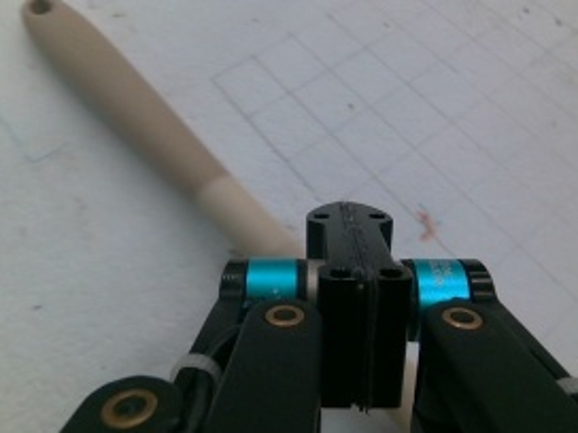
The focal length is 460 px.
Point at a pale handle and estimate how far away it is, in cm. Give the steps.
Location: (79, 49)
Edge pixels: (142, 151), (177, 116)
Span in pixels = √((177 - 142)² + (151 - 116)²) = 49 px
Real span ≈ 1.7 cm
Distance from the camera = focal length × real span / span in pixels = 460 × 1.7 / 49 = 16.0 cm
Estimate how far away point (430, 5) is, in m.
0.199
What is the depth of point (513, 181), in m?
0.159
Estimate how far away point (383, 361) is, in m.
0.075
